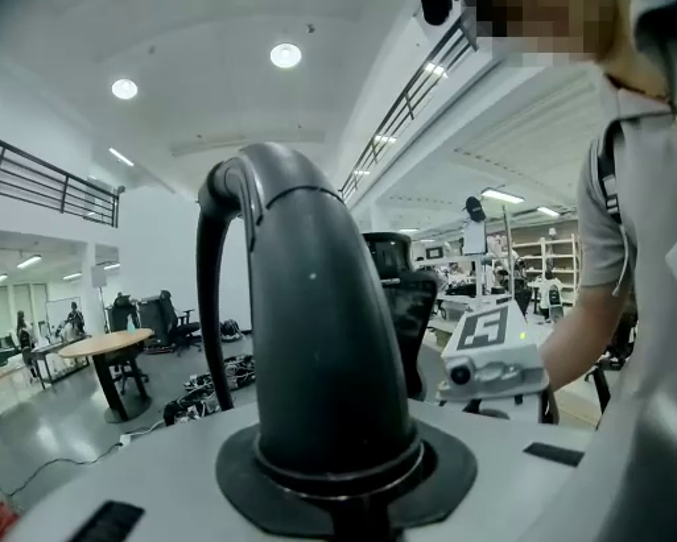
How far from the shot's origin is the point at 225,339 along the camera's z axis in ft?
11.213

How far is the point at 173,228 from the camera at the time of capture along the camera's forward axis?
3.565 metres

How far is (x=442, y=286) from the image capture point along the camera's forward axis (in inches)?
95.18

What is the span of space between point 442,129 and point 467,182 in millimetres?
2093

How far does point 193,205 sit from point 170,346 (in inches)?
116.12

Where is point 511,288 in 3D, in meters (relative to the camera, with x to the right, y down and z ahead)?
(1.934, 0.147, 1.822)

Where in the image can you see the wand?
(312, 343)

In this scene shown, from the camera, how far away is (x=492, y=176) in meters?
2.562

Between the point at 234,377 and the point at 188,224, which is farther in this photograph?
the point at 188,224

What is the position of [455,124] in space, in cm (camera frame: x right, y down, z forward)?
(111.9, -144.5, 156.6)

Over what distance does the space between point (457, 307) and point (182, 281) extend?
4928 millimetres

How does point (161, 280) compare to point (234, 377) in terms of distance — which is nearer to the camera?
point (234, 377)

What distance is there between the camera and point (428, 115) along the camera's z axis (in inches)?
69.85

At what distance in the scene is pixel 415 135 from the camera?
2101mm

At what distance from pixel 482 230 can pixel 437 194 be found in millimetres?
2881

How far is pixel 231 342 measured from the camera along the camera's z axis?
134.15 inches

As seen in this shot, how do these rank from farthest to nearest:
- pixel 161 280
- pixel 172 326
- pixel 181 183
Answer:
pixel 181 183 > pixel 161 280 > pixel 172 326

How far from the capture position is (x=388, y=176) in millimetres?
3006
